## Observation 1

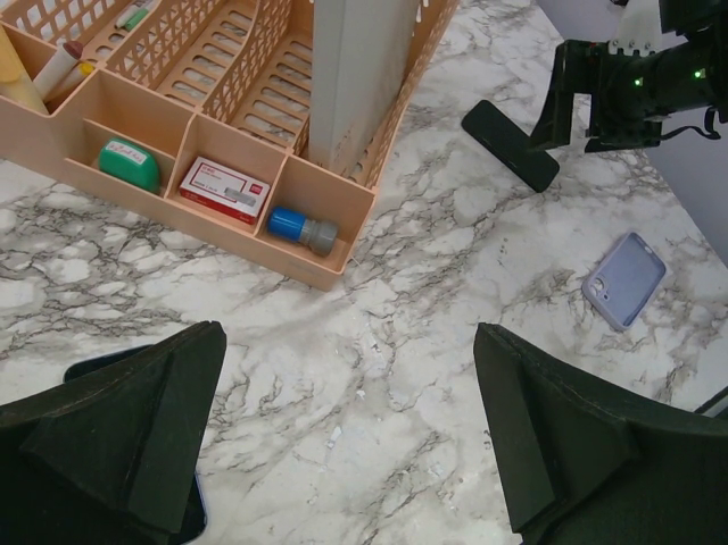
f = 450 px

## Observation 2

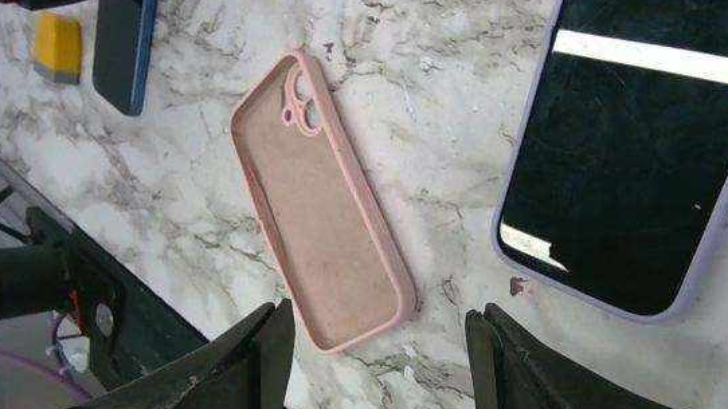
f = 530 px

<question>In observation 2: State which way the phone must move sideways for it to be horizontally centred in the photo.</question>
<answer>left</answer>
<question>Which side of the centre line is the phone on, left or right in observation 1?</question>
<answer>right</answer>
